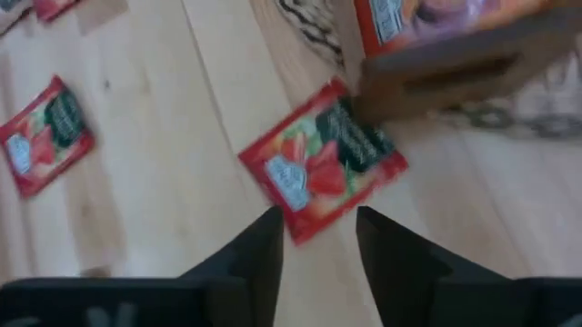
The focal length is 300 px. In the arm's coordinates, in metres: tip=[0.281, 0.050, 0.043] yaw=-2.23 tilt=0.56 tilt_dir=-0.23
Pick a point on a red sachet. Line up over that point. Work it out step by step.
Red sachet: at (323, 163)
Going straight down, the gripper lands at: (336, 212)
Offset right in the image ≈ -0.006 m
Offset up in the image ≈ 0.028 m
Image right, in the arm's axes = (cos(yaw), sin(yaw)) = (cos(-2.23), sin(-2.23)) = (-0.612, -0.790)
Image up, in the arm's axes = (-sin(yaw), cos(yaw)) = (0.790, -0.612)
Move = offset right × image right + offset up × image up = -0.006 × (-0.612, -0.790) + 0.028 × (0.790, -0.612) = (0.026, -0.012) m
Goal = tip + move = (0.281, 0.050) + (0.026, -0.012) = (0.307, 0.038) m
Length of the move = √(0.026² + (-0.012)²) = 0.029 m
Lined up already (within 0.02 m)? 0.029 ≥ 0.02, so no
